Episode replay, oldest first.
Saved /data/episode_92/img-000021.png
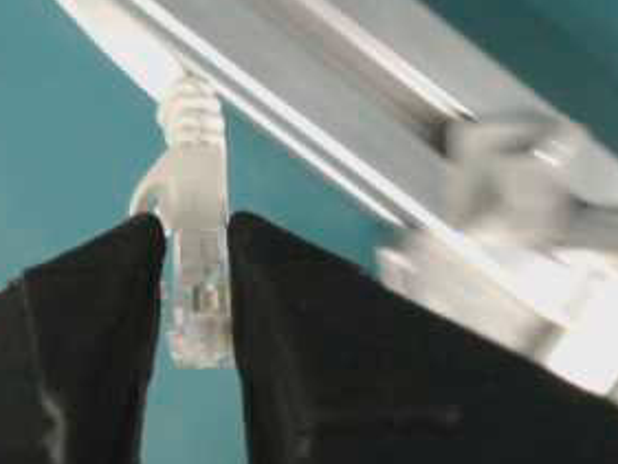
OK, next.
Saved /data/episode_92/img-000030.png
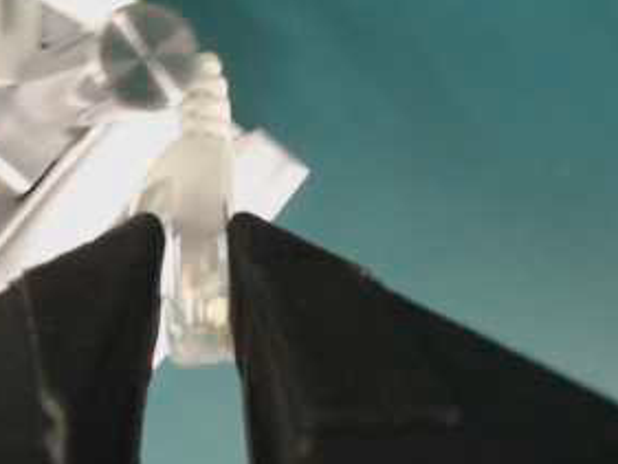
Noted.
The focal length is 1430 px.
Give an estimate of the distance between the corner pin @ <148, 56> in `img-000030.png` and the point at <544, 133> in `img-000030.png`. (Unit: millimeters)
106
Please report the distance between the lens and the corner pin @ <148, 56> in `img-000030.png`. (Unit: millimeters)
170
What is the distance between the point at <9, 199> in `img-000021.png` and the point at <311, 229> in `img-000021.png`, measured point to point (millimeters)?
56
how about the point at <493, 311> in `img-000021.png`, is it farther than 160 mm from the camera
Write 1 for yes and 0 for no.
1
